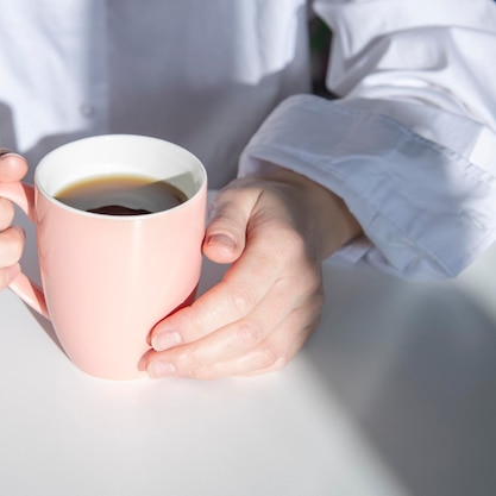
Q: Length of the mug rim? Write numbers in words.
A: three inches
